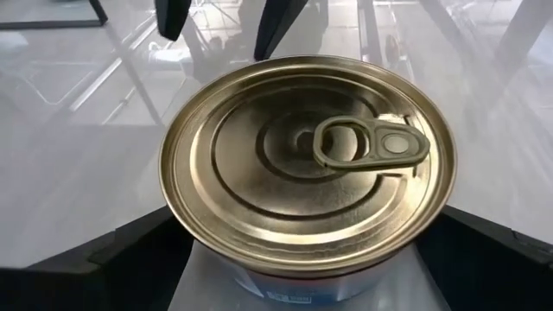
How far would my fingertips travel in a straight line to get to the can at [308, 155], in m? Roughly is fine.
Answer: 0.03 meters, roughly.
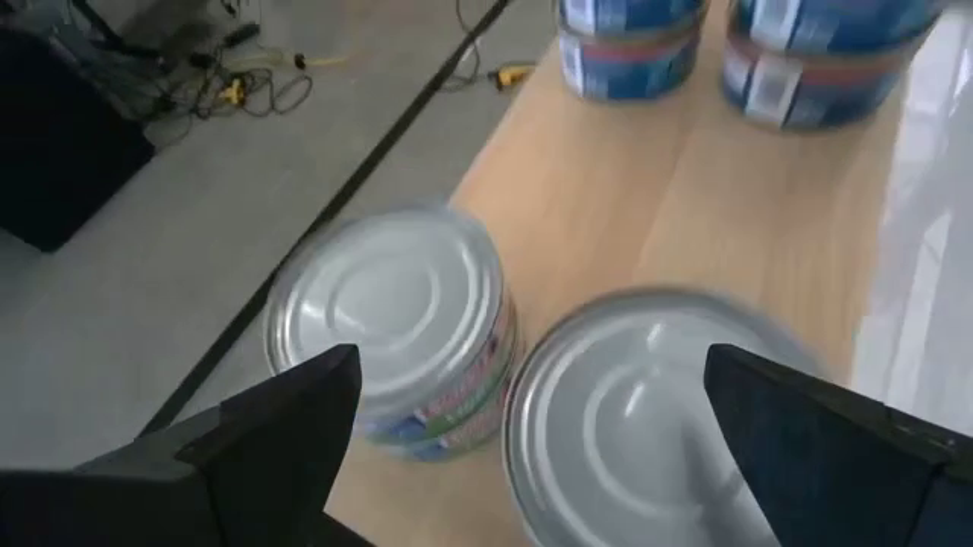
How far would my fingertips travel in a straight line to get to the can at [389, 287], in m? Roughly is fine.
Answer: 0.08 meters, roughly.
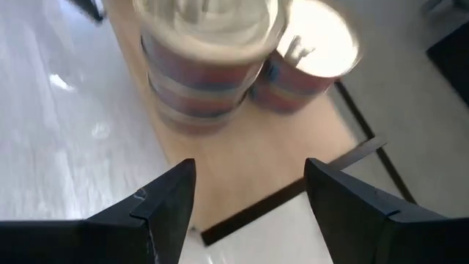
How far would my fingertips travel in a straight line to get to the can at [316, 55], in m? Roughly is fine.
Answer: 0.13 meters, roughly.
